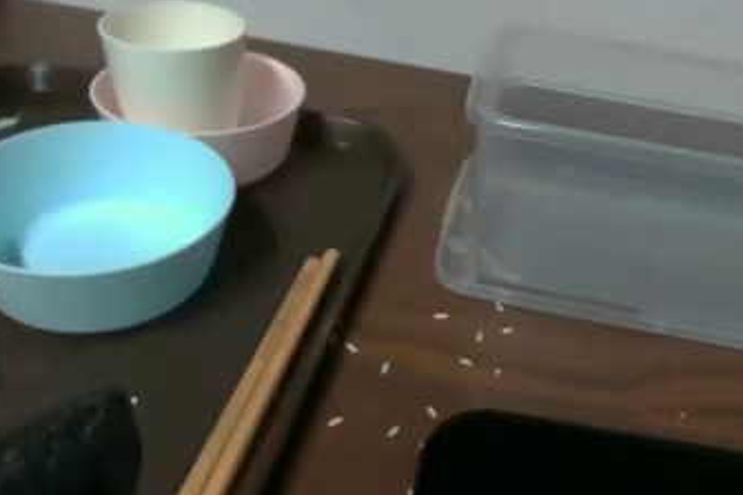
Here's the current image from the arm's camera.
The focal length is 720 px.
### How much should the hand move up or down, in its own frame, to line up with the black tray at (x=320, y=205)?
Down 11.4 cm

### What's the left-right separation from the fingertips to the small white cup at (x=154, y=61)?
Left 16.7 cm

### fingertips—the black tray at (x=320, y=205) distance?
33.7 cm

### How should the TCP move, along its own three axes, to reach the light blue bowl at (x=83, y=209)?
Left 20.0 cm / down 9.0 cm / forward 24.7 cm

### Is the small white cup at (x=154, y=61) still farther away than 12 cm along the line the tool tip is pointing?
Yes

